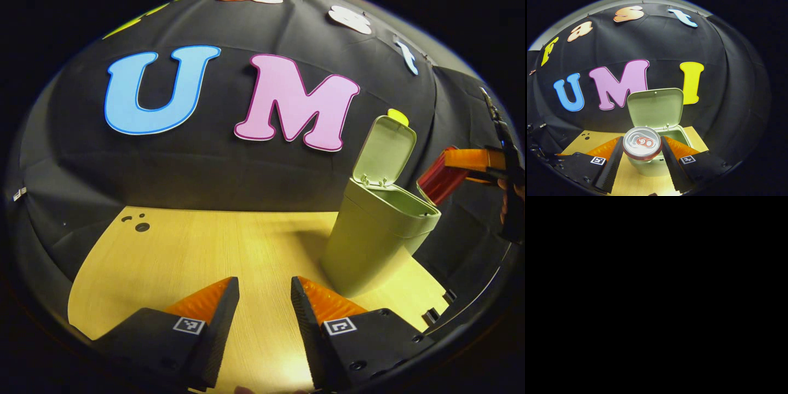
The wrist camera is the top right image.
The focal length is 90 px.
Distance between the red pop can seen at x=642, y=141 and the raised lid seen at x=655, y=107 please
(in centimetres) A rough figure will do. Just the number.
19
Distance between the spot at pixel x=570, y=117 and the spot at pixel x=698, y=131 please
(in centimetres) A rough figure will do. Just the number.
121
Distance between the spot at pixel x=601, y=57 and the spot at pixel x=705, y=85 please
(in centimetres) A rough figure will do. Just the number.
65
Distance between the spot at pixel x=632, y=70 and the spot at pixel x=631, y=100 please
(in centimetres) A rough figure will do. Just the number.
22
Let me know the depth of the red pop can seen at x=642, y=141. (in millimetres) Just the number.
115
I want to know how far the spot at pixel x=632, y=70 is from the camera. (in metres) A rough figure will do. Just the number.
0.41
